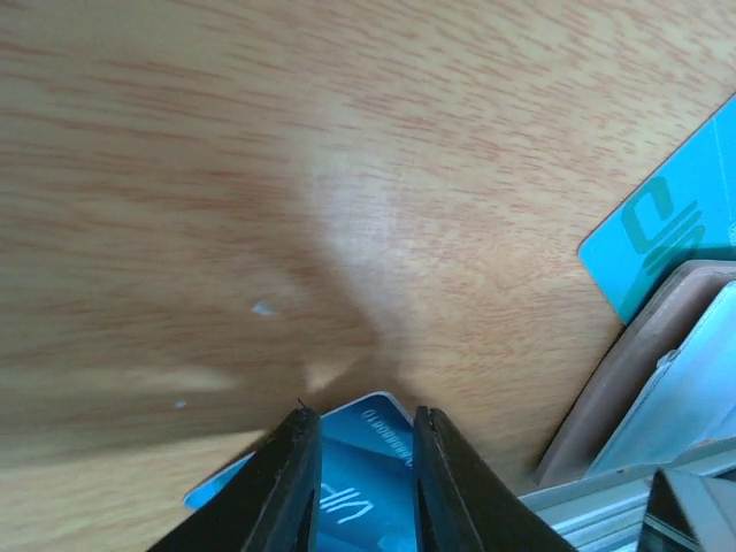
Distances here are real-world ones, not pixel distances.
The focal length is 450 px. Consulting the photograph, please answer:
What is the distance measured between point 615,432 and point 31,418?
178 mm

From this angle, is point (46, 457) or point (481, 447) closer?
point (46, 457)

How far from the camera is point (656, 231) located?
0.383 feet

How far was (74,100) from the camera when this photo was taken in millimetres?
52

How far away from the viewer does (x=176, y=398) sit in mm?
83

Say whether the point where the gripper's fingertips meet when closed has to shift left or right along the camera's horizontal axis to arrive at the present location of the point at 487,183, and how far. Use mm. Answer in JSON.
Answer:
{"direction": "right", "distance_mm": 22}

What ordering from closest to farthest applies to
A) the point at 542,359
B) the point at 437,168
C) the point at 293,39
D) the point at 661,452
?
1. the point at 293,39
2. the point at 437,168
3. the point at 542,359
4. the point at 661,452

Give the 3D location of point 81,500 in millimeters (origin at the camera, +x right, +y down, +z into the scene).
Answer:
(-56, 45, 88)

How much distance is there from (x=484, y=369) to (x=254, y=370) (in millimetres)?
64

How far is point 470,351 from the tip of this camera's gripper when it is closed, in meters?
0.04

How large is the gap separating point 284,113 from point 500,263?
5.9cm

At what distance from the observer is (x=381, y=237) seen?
0.08 meters

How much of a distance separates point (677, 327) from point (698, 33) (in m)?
0.09

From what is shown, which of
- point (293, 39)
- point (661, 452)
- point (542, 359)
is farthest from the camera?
point (661, 452)

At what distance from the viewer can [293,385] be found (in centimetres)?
9.4

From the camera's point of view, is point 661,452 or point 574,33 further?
point 661,452

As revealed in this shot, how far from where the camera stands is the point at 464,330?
0.11 m

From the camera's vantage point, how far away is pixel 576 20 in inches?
2.87

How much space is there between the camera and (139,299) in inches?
2.73

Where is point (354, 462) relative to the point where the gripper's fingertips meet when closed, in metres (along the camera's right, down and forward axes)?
(-0.003, 0.013, 0.016)

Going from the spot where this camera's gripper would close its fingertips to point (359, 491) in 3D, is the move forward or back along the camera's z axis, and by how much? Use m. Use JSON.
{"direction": "forward", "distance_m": 0.022}

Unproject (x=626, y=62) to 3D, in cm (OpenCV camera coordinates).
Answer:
(4.8, -3.9, 8.2)

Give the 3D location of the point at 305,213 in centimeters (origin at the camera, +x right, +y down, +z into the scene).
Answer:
(-1.0, -1.0, 7.3)

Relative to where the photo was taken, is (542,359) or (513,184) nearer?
(513,184)

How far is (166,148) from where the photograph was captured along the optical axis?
0.06m

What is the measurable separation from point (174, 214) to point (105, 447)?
5.0cm

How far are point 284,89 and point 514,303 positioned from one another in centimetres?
7.5
